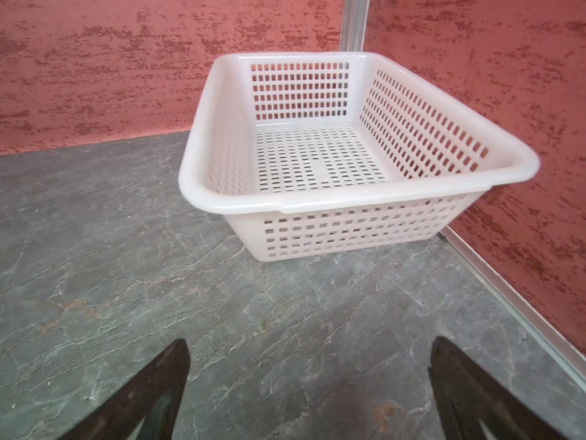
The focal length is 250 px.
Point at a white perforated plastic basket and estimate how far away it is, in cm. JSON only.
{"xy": [338, 200], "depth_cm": 14.5}
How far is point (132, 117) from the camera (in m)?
0.423
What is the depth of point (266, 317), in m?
0.204
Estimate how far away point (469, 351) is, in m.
0.189
